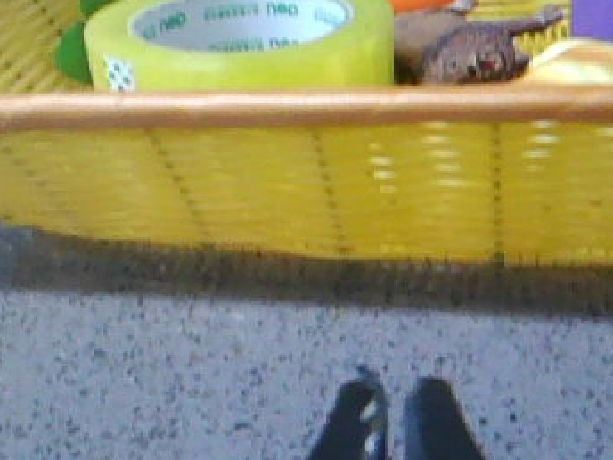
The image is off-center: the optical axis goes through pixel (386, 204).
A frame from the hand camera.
vector from the fingertips to the tape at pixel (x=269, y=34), camera axes (x right, y down, z forward), in centimetres?
=> -4.9, -10.2, 24.6
